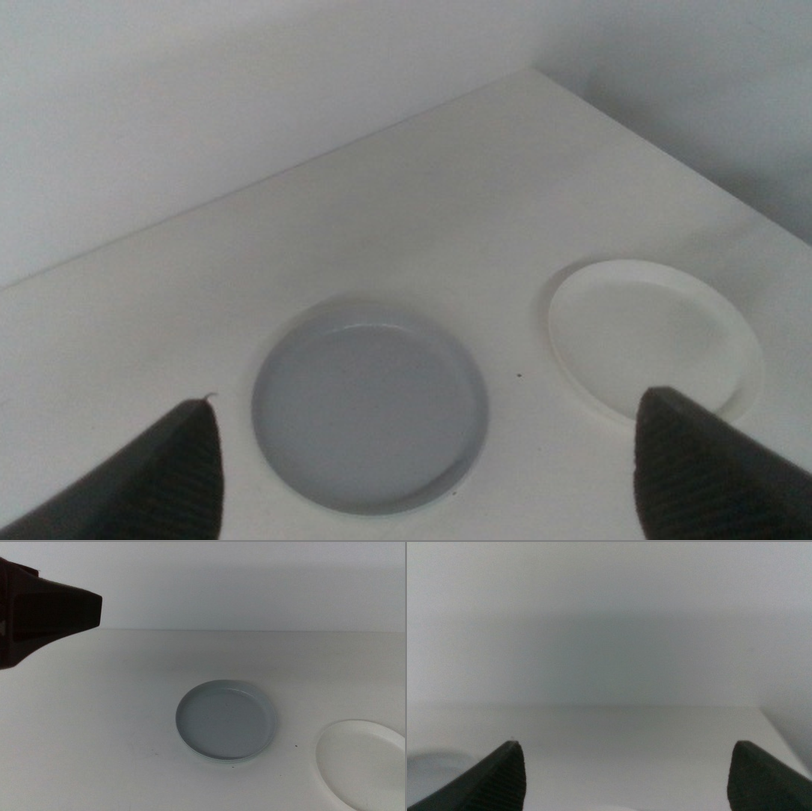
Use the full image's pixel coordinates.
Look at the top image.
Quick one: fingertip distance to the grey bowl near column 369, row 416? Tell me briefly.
roughly 441 millimeters
